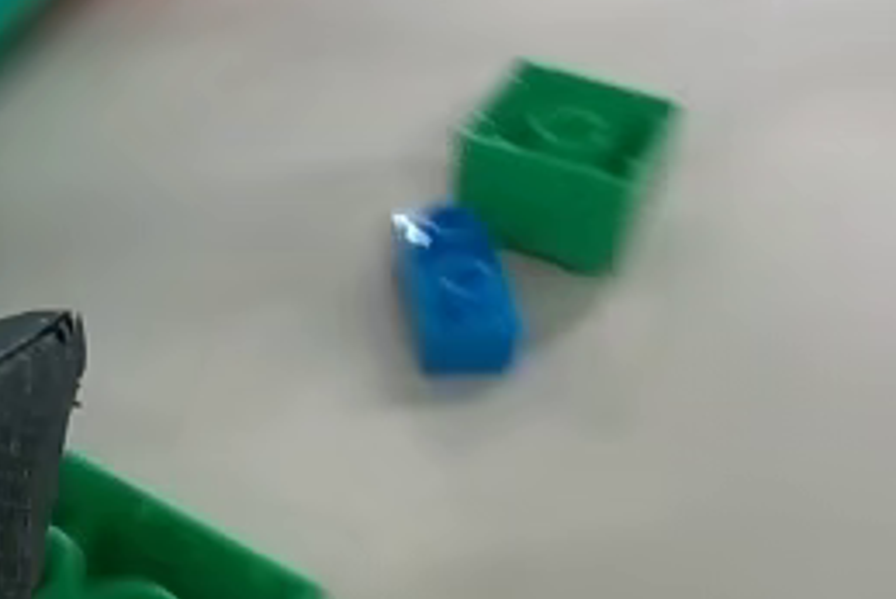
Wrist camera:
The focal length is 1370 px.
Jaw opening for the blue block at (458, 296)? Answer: 1.7 centimetres
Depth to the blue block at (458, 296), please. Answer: 21.8 centimetres
